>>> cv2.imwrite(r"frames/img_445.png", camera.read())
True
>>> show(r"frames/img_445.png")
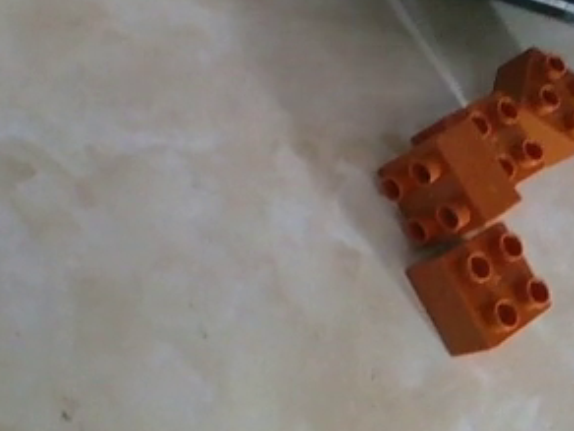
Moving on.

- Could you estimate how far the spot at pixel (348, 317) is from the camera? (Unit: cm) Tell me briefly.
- Approximately 24.9 cm.
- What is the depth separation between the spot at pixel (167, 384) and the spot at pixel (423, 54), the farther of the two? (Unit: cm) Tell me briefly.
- Looks like 8.1 cm.
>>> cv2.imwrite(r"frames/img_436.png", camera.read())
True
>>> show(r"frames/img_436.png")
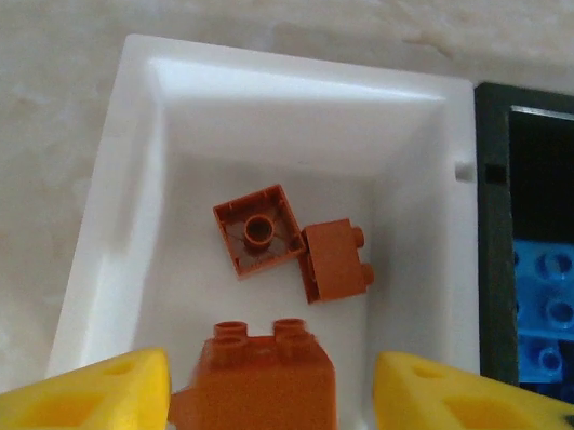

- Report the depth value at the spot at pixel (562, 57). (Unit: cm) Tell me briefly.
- Maybe 25.4 cm.
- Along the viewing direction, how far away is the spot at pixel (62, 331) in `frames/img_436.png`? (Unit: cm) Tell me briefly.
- About 11.5 cm from the camera.
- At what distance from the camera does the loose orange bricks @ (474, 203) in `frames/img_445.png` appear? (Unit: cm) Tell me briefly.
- Roughly 24.4 cm from the viewpoint.
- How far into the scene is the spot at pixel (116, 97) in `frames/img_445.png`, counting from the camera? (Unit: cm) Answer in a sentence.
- The spot at pixel (116, 97) in `frames/img_445.png` sits about 23.3 cm away.
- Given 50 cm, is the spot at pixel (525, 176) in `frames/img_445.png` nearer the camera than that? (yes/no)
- Yes
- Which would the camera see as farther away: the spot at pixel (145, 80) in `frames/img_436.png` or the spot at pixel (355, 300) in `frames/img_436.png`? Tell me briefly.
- The spot at pixel (355, 300) in `frames/img_436.png`, by depth.
